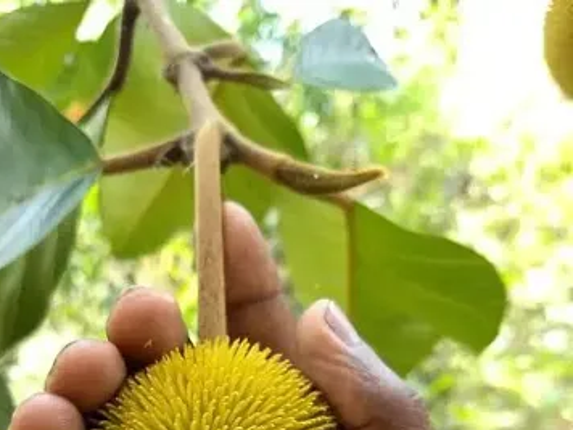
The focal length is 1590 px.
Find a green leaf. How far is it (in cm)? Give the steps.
Pixel: (390, 279)
Edge pixels: (280, 226), (496, 330)
Size in pixels = √((496 − 280)² + (330 − 226)²) = 240 px
Physical size ≈ 7.4 cm
Depth = focal length × physical size ÷ size in pixels = 1590 × 7.4 ÷ 240 = 49.0 cm
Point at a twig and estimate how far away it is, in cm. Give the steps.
Pixel: (210, 234)
Edge pixels: (206, 123), (211, 339)
Size in pixels = √((211 − 206)² + (339 − 123)²) = 216 px
Physical size ≈ 5.1 cm
Depth = focal length × physical size ÷ size in pixels = 1590 × 5.1 ÷ 216 = 37.5 cm
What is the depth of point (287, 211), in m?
0.518
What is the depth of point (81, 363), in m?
0.389
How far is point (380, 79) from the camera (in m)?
0.462
